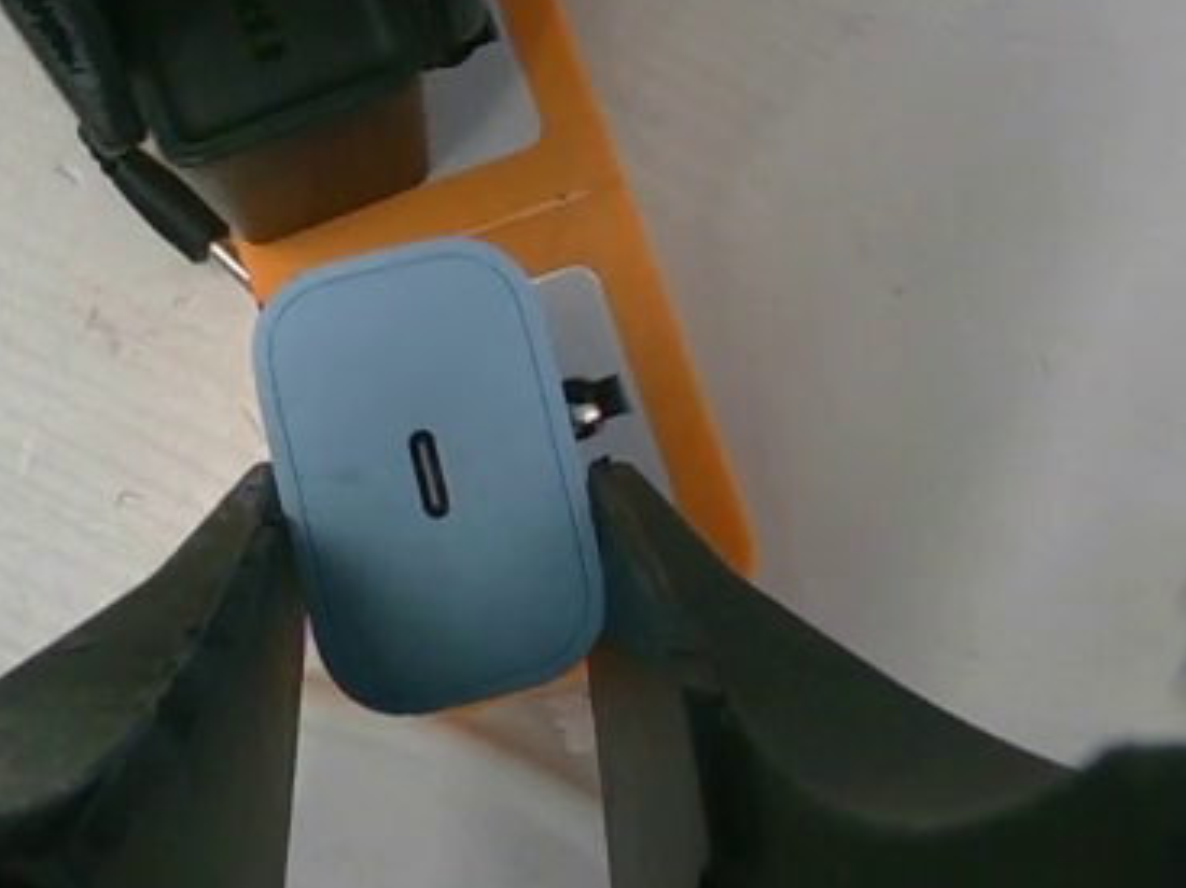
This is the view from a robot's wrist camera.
Width-wise, the light blue charger plug comes in at twenty-seven millimetres.
In the real world, the longest dimension of the light blue charger plug is about forty-one millimetres.
From the viewpoint of this photo, the light blue charger plug is one hundred twenty-six millimetres away.
